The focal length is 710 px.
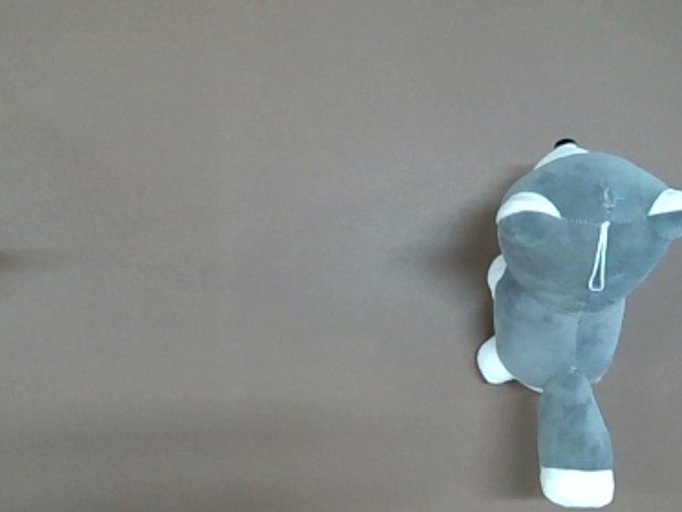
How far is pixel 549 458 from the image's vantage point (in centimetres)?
51.2

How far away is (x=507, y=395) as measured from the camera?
61.5 centimetres

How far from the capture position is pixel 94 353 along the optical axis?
2.036ft

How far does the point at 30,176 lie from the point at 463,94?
0.39m

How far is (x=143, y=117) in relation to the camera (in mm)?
634

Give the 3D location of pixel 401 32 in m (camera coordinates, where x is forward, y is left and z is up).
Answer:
(0.637, -0.053, 0.197)

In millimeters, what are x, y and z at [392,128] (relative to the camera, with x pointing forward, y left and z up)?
(632, -45, 111)

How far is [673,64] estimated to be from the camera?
63.4 centimetres

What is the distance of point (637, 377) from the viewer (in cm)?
61.6

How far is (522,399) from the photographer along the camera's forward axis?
0.61 meters

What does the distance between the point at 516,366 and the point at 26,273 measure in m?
0.43

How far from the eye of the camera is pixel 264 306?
622 millimetres

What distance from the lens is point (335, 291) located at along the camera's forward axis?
0.62 m

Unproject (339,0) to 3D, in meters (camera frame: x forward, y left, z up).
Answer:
(0.639, 0.001, 0.224)

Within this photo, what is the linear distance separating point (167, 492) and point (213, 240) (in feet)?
0.74

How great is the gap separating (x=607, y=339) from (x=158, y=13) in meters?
0.47

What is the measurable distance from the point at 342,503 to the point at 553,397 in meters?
0.21

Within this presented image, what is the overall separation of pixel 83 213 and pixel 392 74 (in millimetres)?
298

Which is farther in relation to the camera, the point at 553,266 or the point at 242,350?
the point at 242,350

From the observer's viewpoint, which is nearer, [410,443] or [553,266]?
[553,266]

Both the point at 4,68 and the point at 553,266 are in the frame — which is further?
the point at 4,68
